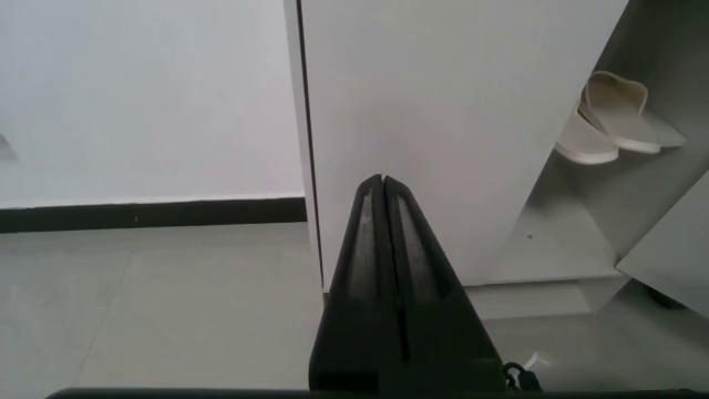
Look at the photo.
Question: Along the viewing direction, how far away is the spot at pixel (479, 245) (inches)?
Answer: I'd say 18.6 inches.

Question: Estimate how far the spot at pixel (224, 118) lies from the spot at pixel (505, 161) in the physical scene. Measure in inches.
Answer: Roughly 18.4 inches.

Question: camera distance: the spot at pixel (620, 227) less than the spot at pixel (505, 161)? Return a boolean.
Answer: False

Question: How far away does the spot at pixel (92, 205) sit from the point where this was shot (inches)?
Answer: It's roughly 29.2 inches from the lens.

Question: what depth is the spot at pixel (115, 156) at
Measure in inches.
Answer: Looks like 26.3 inches.

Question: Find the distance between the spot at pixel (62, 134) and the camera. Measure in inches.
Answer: Roughly 24.8 inches.

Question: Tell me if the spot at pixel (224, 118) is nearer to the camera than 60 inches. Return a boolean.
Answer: True

